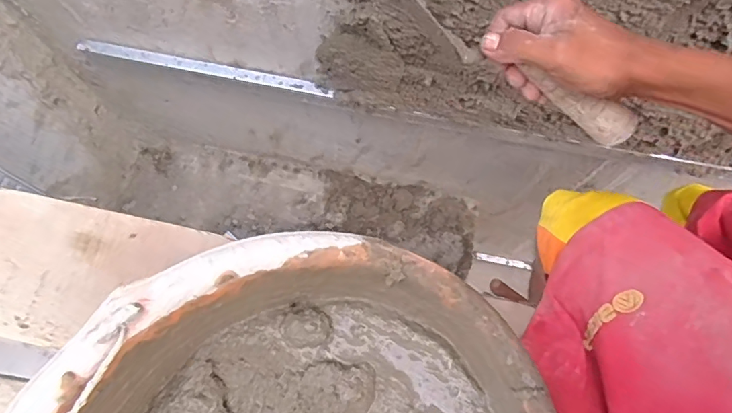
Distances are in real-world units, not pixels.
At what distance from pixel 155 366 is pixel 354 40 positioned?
449mm

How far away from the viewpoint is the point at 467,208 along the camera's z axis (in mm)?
1053

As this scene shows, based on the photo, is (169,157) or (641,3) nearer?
(641,3)

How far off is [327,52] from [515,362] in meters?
0.498

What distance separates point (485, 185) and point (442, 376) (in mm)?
776

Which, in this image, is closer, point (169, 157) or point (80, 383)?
point (80, 383)

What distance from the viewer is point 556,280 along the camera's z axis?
0.399m

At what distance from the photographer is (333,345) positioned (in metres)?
0.275

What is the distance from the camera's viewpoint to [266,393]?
279mm

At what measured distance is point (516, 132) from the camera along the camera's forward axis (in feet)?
2.281

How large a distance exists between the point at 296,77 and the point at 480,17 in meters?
0.310

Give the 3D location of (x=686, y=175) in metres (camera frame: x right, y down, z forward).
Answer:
(0.487, -0.046, 0.737)

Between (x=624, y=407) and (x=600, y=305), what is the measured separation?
7.5 cm

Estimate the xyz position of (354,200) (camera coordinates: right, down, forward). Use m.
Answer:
(-0.024, -0.014, 1.052)

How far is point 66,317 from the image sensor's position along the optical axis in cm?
36.8

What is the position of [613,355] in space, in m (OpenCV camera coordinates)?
(0.187, 0.113, 0.367)

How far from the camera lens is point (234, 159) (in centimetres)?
107.8

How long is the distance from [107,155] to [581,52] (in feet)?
3.081

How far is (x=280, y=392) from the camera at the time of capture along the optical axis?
27.5 centimetres

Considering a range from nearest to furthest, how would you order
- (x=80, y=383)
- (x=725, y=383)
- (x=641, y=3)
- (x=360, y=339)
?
1. (x=80, y=383)
2. (x=360, y=339)
3. (x=725, y=383)
4. (x=641, y=3)

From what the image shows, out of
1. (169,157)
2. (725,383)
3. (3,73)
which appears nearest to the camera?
(725,383)

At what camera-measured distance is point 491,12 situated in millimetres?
490

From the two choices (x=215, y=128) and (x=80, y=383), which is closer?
(x=80, y=383)
